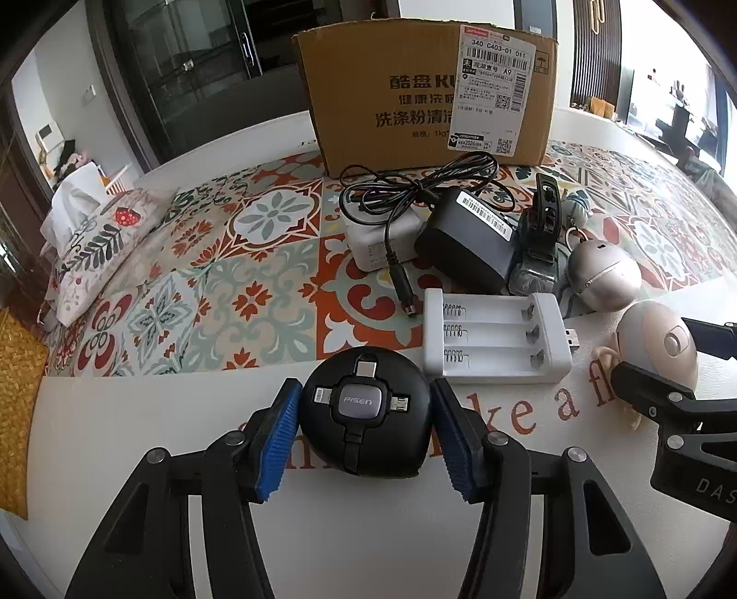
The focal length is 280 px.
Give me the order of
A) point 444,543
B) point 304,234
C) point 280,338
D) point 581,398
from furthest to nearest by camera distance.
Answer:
1. point 304,234
2. point 280,338
3. point 581,398
4. point 444,543

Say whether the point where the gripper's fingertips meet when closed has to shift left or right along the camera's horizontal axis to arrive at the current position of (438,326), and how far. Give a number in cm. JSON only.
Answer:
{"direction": "right", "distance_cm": 3.5}

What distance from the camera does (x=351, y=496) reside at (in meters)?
0.105

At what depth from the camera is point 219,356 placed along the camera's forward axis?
15.7 cm

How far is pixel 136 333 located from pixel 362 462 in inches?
8.43

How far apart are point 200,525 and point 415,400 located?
0.131 meters

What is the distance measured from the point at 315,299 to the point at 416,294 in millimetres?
61

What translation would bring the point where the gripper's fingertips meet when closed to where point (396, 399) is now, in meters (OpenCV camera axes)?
(0.012, -0.003, -0.029)

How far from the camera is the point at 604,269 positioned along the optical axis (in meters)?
0.121

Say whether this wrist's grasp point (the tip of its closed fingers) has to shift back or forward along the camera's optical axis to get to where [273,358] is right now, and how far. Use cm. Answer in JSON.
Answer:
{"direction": "forward", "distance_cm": 2.1}

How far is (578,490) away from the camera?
4.5 cm

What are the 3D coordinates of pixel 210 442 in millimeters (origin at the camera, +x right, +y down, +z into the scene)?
(-84, 70, 126)

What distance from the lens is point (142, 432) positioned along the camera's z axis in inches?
5.13

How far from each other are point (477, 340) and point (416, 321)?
0.036 metres

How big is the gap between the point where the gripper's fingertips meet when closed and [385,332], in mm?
34

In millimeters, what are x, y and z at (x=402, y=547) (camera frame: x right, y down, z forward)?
(16, 99, 89)

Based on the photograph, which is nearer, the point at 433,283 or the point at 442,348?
the point at 442,348

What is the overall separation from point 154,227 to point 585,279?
17.63 inches

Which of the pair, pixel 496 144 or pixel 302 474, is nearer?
pixel 302 474

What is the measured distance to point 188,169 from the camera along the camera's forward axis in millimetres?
411

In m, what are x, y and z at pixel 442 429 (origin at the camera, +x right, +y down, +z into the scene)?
(0.028, 0.041, 0.093)

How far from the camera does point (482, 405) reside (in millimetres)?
121

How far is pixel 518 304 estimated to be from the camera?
0.452 feet

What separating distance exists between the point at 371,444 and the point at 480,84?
0.268 m

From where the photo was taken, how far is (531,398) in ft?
0.386

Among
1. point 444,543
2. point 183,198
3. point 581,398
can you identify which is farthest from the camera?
point 183,198

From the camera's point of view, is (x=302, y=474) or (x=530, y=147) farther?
(x=530, y=147)
